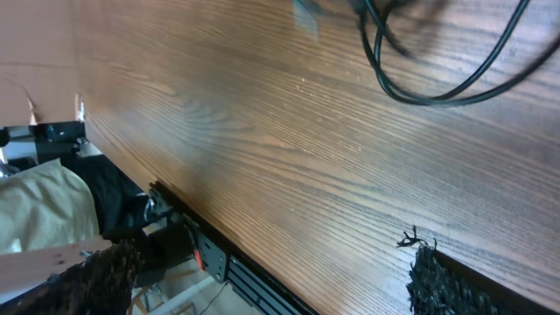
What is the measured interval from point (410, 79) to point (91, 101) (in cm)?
79.2

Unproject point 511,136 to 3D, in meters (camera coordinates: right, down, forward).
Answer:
(0.175, -0.014, 0.210)

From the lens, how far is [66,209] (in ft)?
3.04

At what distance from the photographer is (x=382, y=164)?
0.914 feet

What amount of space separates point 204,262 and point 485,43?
474mm

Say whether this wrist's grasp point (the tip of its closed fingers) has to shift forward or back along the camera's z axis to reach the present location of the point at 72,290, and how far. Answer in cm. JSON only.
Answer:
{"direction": "back", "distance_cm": 3.0}

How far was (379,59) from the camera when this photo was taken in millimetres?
259

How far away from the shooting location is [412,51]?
0.788 feet

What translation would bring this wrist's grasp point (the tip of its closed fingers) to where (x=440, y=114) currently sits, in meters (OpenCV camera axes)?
(0.138, -0.070, 0.143)

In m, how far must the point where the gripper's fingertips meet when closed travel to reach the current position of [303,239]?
0.28

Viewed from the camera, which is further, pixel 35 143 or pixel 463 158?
pixel 35 143

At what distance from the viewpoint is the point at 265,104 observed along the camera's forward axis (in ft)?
1.18

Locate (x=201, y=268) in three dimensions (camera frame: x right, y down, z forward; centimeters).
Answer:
(-13.0, 19.2, 48.3)

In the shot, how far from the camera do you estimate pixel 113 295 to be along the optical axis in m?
0.08

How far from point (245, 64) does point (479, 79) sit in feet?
0.84

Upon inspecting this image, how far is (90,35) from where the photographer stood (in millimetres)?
660

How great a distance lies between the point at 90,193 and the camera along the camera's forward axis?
1.00 meters

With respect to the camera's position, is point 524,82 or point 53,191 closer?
point 524,82

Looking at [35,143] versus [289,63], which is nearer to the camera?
[289,63]

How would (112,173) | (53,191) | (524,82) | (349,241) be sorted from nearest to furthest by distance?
(524,82) < (349,241) < (53,191) < (112,173)

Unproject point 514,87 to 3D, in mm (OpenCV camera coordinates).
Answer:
(172, -50, 204)

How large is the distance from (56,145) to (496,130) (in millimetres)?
4350

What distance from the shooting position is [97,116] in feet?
2.41

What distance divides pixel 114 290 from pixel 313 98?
10.52 inches

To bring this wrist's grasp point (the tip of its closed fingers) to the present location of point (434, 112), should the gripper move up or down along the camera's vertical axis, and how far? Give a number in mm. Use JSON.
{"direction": "up", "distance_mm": 72}

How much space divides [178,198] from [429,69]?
475 mm

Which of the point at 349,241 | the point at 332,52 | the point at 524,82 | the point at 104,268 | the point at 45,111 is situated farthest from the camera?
the point at 45,111
